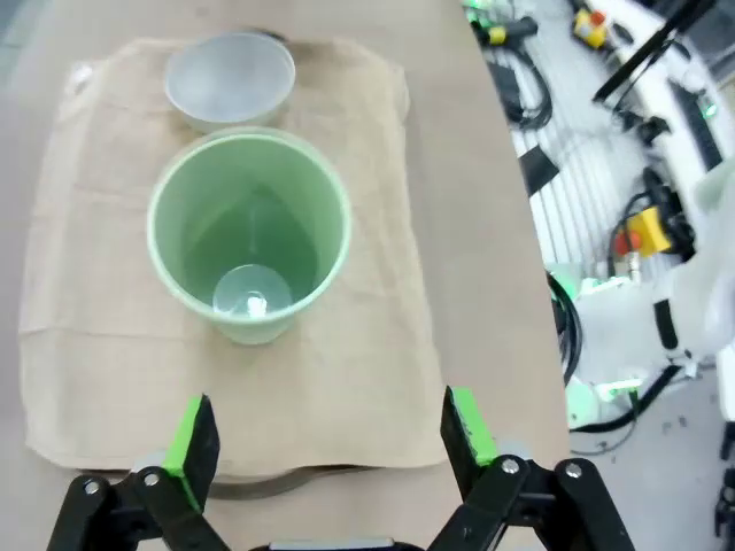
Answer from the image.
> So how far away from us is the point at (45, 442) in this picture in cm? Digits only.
25.3
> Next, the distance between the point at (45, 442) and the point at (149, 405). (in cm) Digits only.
10.6
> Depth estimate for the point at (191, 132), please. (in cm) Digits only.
34.7
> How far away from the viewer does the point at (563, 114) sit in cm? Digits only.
69.6
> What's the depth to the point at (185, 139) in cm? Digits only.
34.4
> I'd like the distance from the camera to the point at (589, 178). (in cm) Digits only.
66.2
